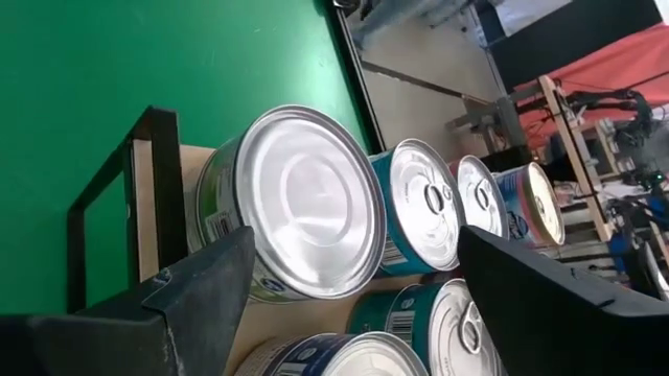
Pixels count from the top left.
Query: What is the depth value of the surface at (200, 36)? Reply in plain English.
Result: The range from the camera to the surface at (200, 36) is 0.386 meters.
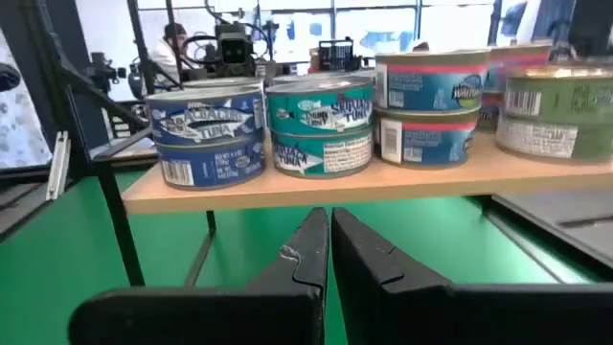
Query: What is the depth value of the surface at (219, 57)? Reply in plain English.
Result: The range from the camera to the surface at (219, 57) is 0.527 meters.
